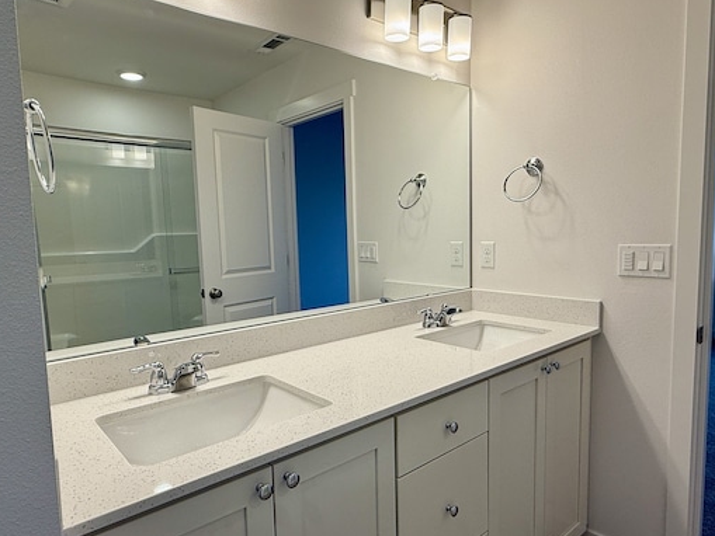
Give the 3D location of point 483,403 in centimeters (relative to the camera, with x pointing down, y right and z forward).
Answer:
(40, 37, 143)

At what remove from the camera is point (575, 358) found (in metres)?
1.82

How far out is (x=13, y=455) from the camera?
21.5 inches

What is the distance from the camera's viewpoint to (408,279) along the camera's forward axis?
2179mm

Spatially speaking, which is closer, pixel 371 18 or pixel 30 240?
pixel 30 240

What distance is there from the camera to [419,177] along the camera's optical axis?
7.31 ft

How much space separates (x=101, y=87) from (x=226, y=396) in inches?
36.4

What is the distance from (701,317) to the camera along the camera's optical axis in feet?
5.49

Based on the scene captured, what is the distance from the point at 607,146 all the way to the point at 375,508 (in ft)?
5.05

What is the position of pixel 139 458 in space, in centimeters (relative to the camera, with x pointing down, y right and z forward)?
(45, -51, 111)

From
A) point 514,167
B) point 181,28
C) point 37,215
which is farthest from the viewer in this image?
point 514,167

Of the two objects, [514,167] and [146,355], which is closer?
[146,355]

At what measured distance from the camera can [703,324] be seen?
1681 millimetres

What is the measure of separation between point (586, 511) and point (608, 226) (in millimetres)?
1144

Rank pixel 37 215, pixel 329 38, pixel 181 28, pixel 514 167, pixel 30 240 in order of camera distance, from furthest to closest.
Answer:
pixel 514 167
pixel 329 38
pixel 181 28
pixel 37 215
pixel 30 240

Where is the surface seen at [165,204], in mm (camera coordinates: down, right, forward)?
(-195, -589, 1460)

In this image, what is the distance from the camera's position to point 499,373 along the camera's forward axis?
1472mm

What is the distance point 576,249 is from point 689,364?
1.82ft

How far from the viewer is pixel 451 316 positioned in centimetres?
216

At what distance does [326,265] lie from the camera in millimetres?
1933

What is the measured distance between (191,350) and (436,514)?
84 cm

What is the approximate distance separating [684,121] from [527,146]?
1.87ft
